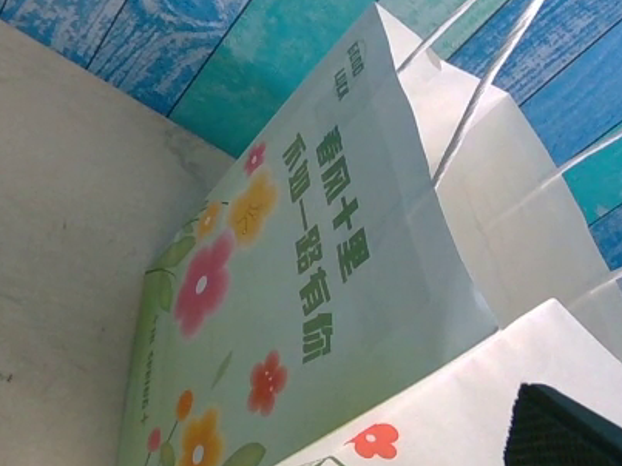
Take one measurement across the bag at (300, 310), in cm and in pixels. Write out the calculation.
Actual size ≈ 27.9 cm
Opposite edges: (129, 387), (567, 191)
Size in pixels = √((567 - 129)² + (387 - 191)²) = 480 px
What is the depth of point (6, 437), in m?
0.339
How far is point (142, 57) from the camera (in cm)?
60.1
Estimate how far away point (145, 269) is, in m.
0.478
